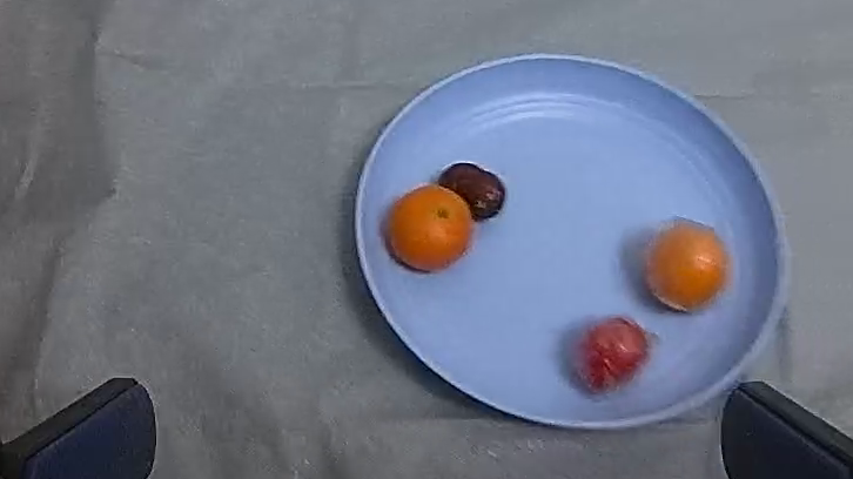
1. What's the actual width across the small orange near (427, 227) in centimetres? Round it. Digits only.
4
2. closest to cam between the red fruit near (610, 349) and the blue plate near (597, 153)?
red fruit
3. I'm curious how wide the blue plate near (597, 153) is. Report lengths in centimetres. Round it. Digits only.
20
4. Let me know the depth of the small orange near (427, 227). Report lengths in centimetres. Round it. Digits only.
38
